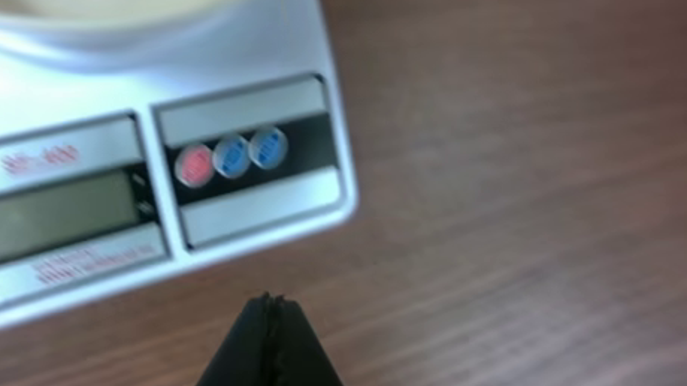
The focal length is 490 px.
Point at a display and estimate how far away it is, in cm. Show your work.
Pixel: (54, 216)
Edge pixels: (47, 187), (61, 242)
Apparent size = √((61 - 47)² + (242 - 187)²) = 57 px
Actual size ≈ 1.9 cm
Distance = focal length · actual size / apparent size = 490 · 1.9 / 57 = 16.3 cm
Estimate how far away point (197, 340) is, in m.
0.194
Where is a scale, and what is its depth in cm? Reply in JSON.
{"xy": [106, 178], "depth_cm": 16.9}
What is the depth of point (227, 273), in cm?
19.9
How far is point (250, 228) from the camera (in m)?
0.187
